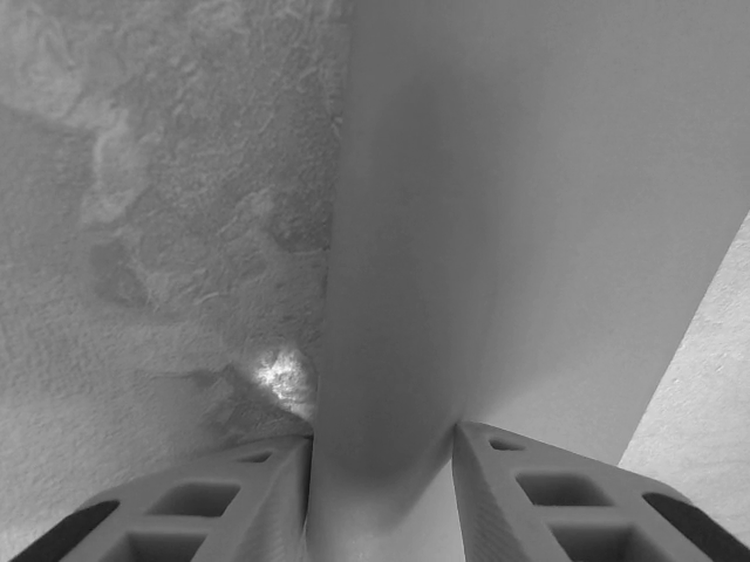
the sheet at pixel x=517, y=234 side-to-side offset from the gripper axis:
1 inch right
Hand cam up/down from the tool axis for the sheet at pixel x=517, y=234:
up
